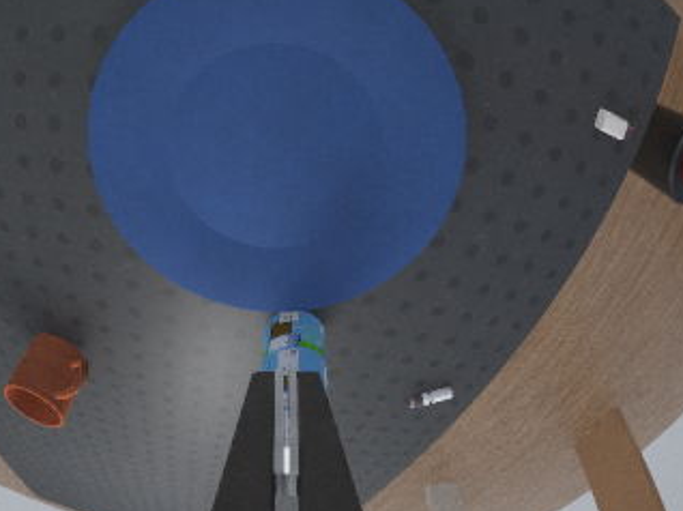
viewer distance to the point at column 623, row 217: 113cm
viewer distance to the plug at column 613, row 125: 25cm
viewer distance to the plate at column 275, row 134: 24cm
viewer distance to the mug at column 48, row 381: 28cm
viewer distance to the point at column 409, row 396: 42cm
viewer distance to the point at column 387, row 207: 27cm
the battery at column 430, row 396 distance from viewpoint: 41cm
